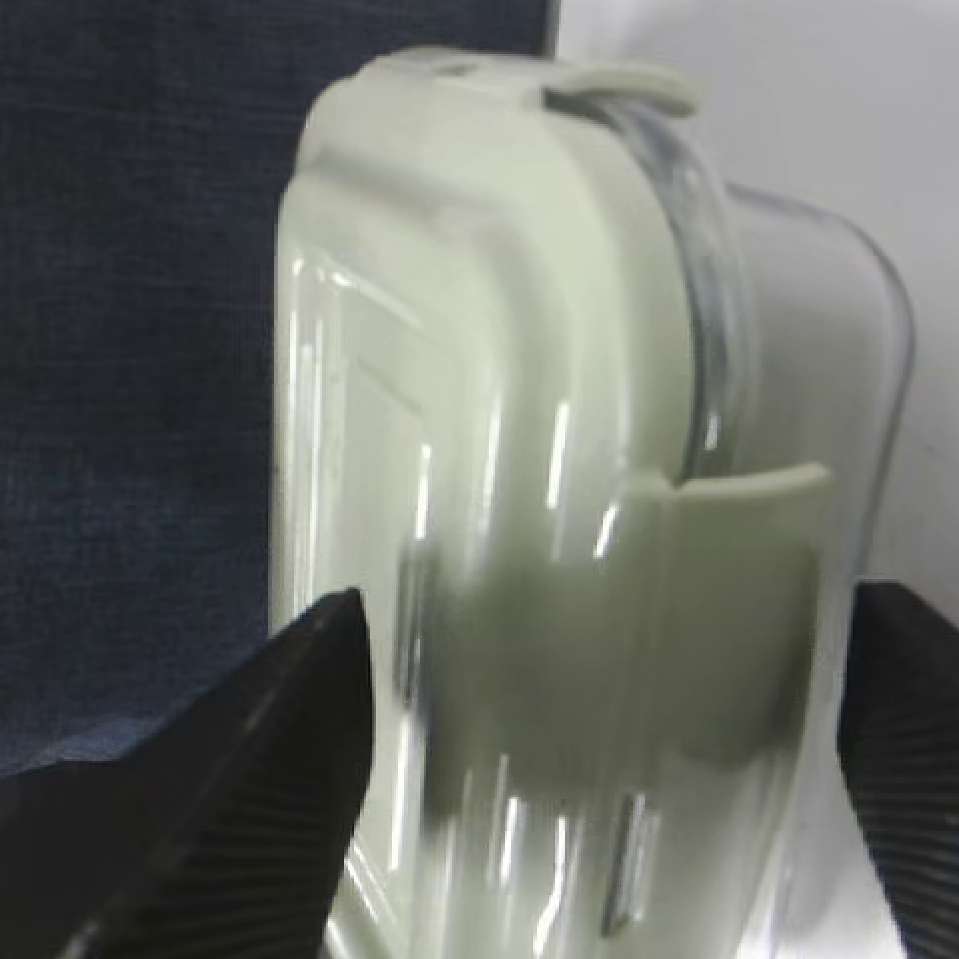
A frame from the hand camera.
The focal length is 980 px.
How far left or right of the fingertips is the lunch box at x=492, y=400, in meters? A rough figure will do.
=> 0.01 metres left
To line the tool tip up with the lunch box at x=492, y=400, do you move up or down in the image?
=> up
